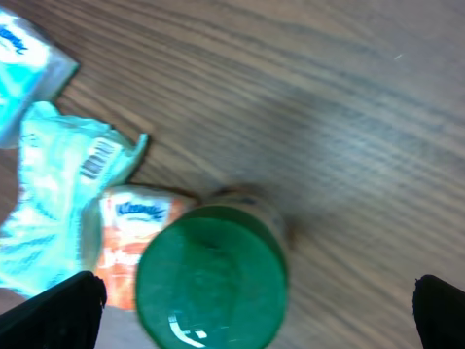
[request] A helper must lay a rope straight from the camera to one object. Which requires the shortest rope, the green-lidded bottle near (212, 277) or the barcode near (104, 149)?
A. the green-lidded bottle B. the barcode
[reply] A
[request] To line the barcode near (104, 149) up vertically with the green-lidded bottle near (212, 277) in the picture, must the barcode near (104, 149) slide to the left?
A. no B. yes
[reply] A
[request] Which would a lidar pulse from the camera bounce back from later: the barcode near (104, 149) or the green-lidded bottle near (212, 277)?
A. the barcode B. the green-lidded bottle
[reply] A
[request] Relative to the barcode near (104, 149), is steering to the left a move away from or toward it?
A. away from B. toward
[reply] B
